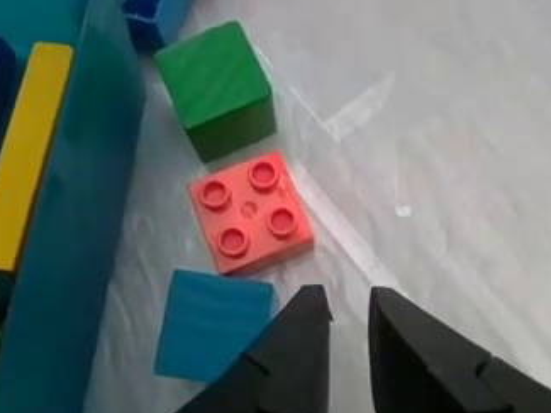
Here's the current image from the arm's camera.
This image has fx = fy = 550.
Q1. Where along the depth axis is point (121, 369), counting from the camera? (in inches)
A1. 7.2 in

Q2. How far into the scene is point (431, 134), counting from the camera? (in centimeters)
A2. 20.2 cm

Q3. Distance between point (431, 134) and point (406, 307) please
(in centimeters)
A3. 12.2 cm

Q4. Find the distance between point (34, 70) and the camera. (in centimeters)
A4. 18.2 cm

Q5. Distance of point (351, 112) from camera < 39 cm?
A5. Yes

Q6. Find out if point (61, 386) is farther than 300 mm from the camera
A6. No

